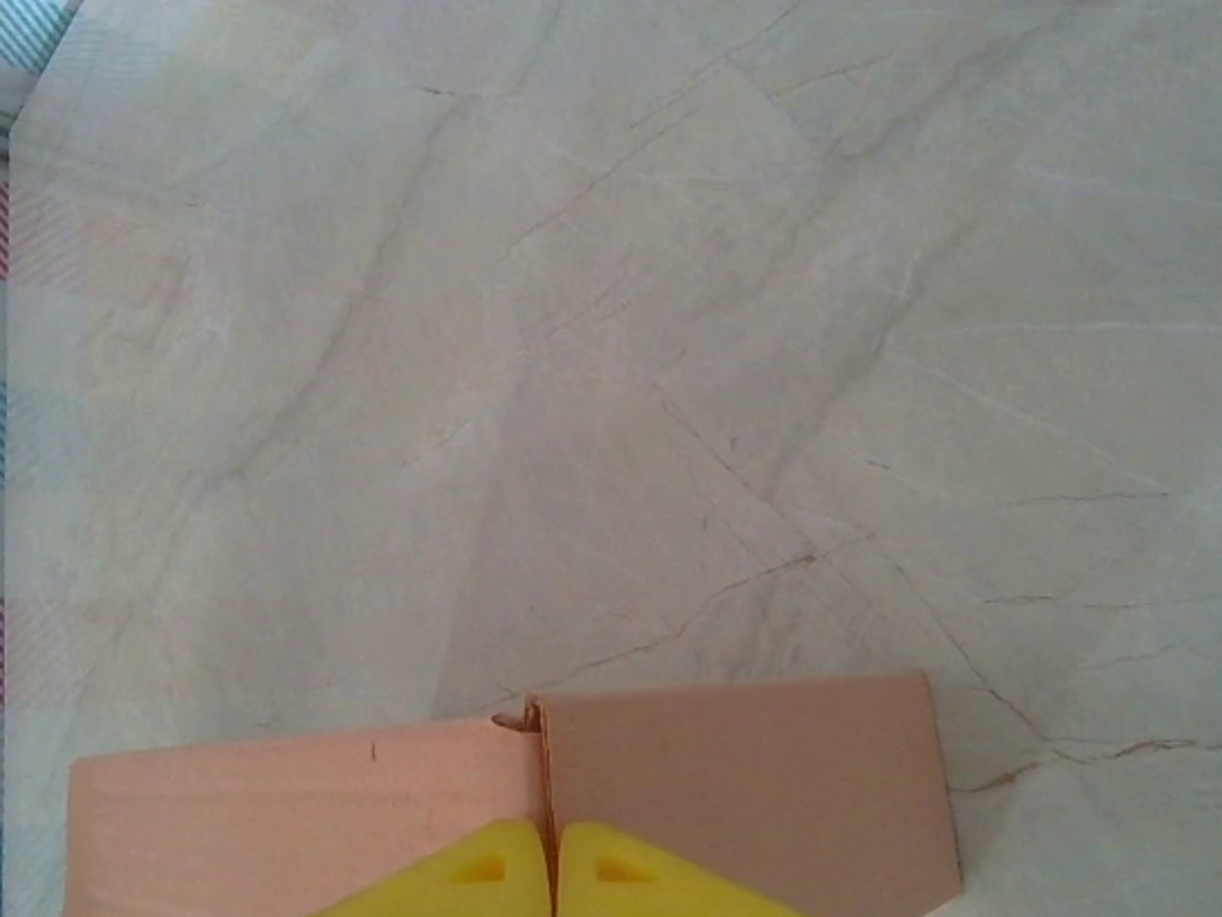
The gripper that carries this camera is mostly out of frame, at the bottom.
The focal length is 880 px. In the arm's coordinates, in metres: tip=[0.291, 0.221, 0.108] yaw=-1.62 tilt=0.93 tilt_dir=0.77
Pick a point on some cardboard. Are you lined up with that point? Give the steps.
Cardboard: at (803, 790)
Spot straight below the gripper: (737, 823)
Gap right in the image ≈ 0.003 m
Gap up in the image ≈ 0.003 m
Image right, in the arm's axes = (cos(yaw), sin(yaw)) = (cos(-1.62), sin(-1.62)) = (-0.049, -0.999)
Image up, in the arm's axes = (-sin(yaw), cos(yaw)) = (0.999, -0.049)
Move = gap right × image right + gap up × image up = 0.003 × (-0.049, -0.999) + 0.003 × (0.999, -0.049) = (0.003, -0.003) m
New position = tip + move = (0.291, 0.221) + (0.003, -0.003) = (0.294, 0.218) m
Length of the move = √(0.003² + (-0.003)²) = 0.004 m
Lined up (within 0.02 m)? 0.004 < 0.02, so yes
